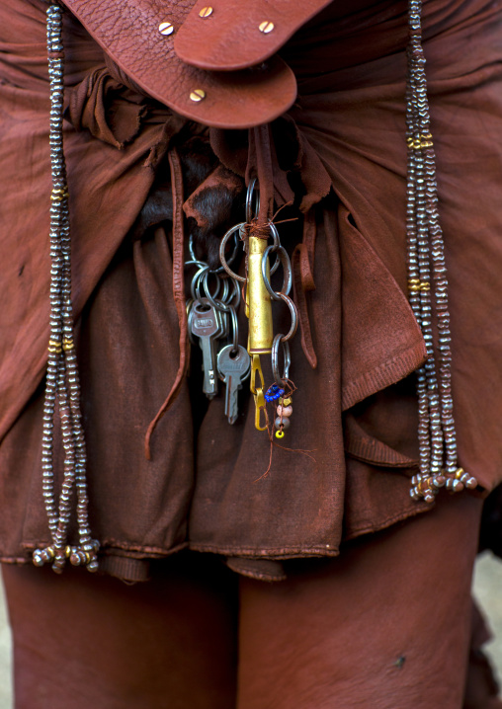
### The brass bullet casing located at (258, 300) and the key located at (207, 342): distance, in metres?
Estimated: 0.057 m.

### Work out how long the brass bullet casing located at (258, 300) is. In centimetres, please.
My estimate is 6.3 cm.

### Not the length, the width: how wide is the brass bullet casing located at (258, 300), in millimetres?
About 12 mm.

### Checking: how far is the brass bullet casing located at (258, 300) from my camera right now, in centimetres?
It's 63.1 cm away.

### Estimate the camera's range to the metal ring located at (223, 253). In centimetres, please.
Maybe 64.9 cm.

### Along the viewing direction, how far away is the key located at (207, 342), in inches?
26.6 in from the camera.

